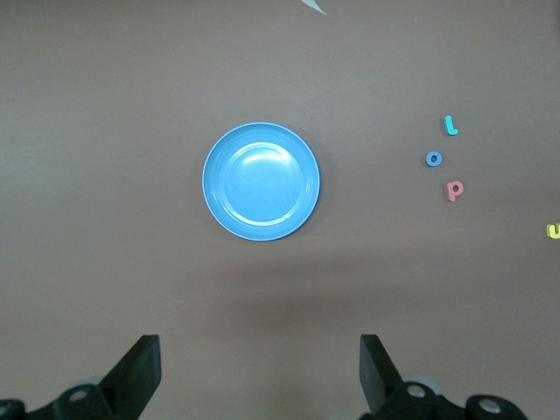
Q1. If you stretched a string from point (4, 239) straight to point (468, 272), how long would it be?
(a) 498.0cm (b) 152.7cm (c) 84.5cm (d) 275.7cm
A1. (c) 84.5cm

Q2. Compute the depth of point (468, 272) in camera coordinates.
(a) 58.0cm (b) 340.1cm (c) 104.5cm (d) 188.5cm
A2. (a) 58.0cm

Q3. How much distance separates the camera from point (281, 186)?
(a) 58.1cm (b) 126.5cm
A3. (a) 58.1cm

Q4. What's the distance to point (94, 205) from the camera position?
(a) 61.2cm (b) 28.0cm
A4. (a) 61.2cm

